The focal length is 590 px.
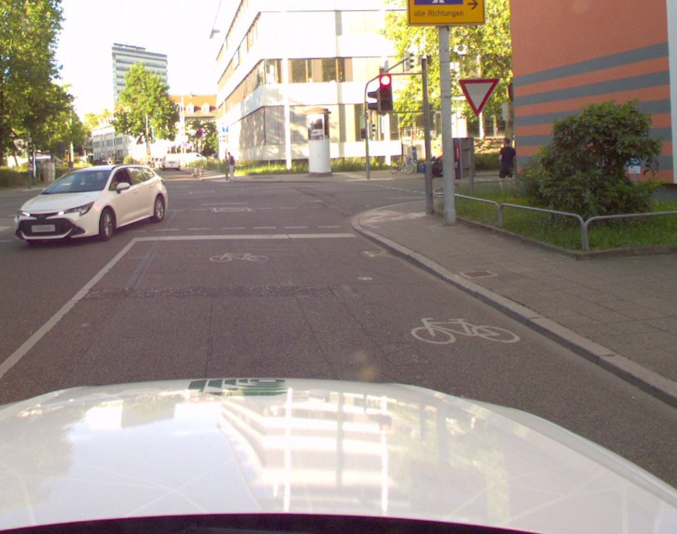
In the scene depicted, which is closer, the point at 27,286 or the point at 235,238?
the point at 27,286

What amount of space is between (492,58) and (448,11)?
93.4ft

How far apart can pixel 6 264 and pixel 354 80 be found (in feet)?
137

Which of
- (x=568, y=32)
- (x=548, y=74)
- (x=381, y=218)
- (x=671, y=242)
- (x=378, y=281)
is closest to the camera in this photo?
(x=378, y=281)

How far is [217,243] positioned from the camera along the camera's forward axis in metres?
10.3

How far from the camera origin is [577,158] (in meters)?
9.77

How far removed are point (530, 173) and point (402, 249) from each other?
8.79 feet

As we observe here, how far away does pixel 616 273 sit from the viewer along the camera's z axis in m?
7.42

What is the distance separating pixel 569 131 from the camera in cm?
938

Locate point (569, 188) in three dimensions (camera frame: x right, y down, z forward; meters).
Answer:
(3.42, -1.25, 9.78)

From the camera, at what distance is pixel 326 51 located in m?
45.9

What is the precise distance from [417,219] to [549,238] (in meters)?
3.96

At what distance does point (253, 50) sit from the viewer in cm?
4776

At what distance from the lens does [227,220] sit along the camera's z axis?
13664 mm

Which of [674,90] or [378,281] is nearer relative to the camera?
[378,281]

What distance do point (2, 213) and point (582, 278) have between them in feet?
54.0

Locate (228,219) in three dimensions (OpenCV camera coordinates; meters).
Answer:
(-2.64, -1.07, 13.86)

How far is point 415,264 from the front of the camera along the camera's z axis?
9000 mm

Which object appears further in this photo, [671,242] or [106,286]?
[671,242]

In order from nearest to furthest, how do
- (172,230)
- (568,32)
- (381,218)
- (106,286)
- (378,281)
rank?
(106,286), (378,281), (172,230), (381,218), (568,32)

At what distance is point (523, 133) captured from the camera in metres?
17.7

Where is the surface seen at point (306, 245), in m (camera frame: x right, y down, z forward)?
(-0.60, -0.36, 10.36)

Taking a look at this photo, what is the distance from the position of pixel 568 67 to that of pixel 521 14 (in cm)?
255
